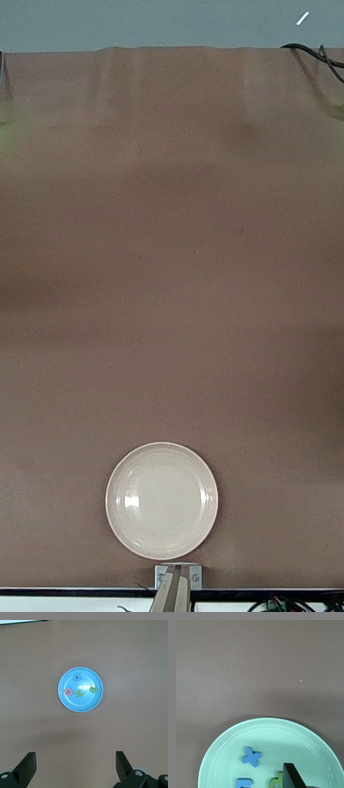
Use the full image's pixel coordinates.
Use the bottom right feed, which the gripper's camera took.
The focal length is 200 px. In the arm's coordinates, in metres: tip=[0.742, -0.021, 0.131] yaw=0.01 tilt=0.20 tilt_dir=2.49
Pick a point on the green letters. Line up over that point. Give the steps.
Green letters: at (277, 784)
Spot straight below the gripper: (244, 743)
Gap right in the image ≈ 0.047 m
Gap up in the image ≈ -0.059 m
Image right, in the arm's axes = (cos(yaw), sin(yaw)) = (cos(0.01), sin(0.01)) = (1.000, 0.010)
Image up, in the arm's axes = (-sin(yaw), cos(yaw)) = (-0.010, 1.000)
Move = gap right × image right + gap up × image up = 0.047 × (1.000, 0.010) + (-0.059) × (-0.010, 1.000) = (0.048, -0.059) m
Target = tip + move = (0.742, -0.021) + (0.048, -0.059) = (0.790, -0.080) m
Distance to move = √(0.048² + (-0.059)²) = 0.076 m
Lined up already (within 0.02 m)? 0.076 ≥ 0.02, so no
